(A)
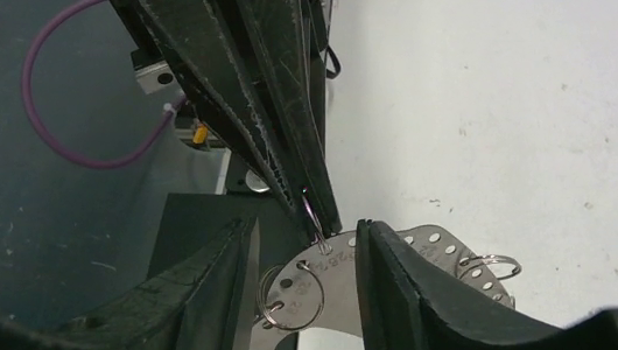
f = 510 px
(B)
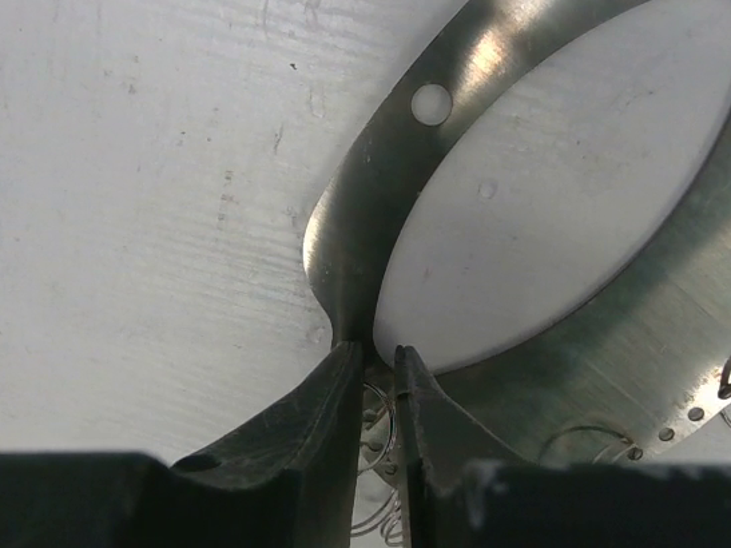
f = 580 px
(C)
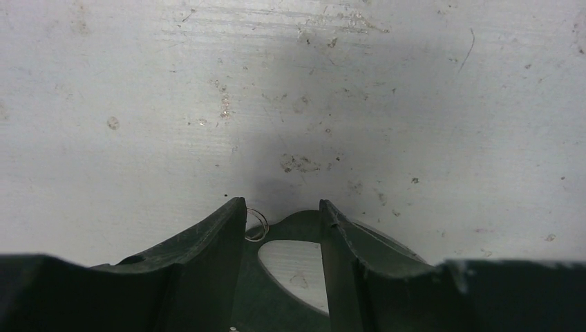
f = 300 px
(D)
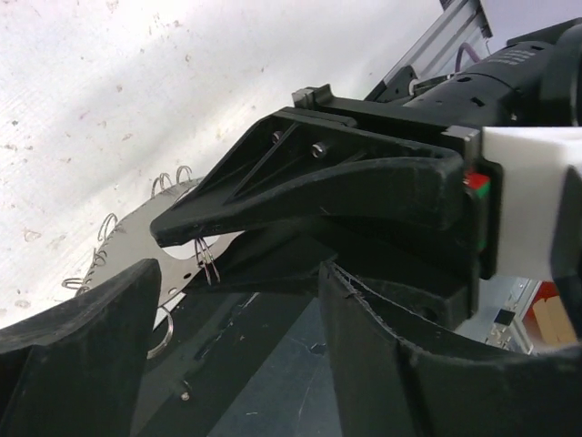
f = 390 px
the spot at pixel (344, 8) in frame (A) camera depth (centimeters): 59.5
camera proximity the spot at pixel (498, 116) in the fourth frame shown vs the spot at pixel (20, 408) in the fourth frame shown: spot at pixel (20, 408) in the fourth frame shown
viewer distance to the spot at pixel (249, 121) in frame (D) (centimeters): 43.6
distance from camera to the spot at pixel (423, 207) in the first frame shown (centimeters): 44.2
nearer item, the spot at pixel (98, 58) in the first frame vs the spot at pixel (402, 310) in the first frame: spot at pixel (402, 310) in the first frame
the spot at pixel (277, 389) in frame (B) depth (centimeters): 16.2
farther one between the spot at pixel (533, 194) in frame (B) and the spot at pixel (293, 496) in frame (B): spot at pixel (533, 194) in frame (B)
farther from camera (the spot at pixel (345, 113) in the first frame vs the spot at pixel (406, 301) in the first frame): spot at pixel (345, 113) in the first frame
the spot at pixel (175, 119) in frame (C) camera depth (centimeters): 15.6
